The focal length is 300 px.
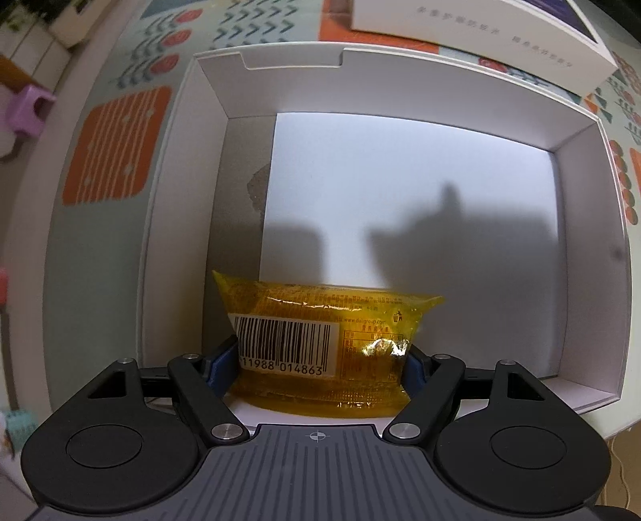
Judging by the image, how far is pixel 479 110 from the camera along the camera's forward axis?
140mm

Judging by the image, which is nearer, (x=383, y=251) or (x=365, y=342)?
(x=365, y=342)

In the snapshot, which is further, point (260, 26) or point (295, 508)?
point (260, 26)

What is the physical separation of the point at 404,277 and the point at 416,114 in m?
0.101

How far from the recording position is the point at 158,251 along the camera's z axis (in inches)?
4.62

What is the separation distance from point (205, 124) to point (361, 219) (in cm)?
10.4

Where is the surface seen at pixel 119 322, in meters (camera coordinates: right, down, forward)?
(-0.138, 0.033, 0.174)

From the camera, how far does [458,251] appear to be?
0.529 ft

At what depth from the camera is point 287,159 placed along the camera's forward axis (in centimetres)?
16.9

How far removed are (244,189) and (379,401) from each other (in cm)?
13.6

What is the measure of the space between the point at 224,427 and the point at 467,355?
0.147m

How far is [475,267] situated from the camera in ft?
0.526

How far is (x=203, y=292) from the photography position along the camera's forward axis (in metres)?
0.166

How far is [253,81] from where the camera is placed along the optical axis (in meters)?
0.138

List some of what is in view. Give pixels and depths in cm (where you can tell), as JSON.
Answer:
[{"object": "yellow snack packet", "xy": [321, 341], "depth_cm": 12.8}, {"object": "open white box", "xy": [581, 132]}]

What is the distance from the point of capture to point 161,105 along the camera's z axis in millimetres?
187

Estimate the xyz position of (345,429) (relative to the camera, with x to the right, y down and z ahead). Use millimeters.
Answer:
(6, 36, 64)
